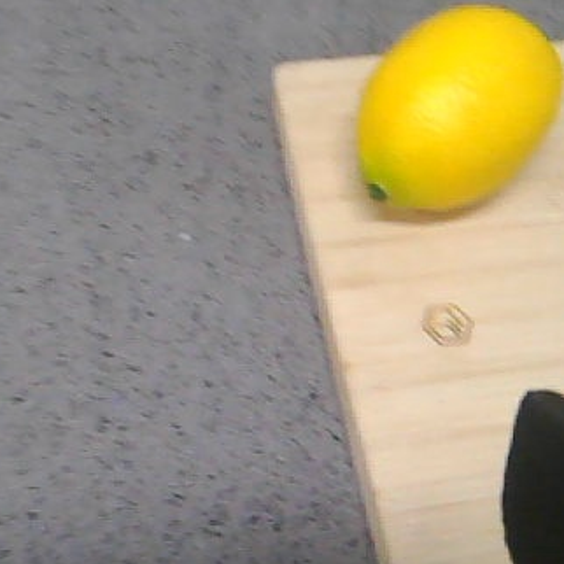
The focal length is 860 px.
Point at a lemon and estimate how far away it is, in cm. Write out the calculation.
Pixel: (459, 104)
Edge pixels: (460, 6), (460, 207)
Size in the image = 207 - 6 = 201 px
Actual size: about 7.2 cm
Distance = focal length * actual size / size in the image = 860 * 7.2 / 201 = 30.8 cm
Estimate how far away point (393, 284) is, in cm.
31.5
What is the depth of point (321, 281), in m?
0.315
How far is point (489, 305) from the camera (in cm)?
31.2
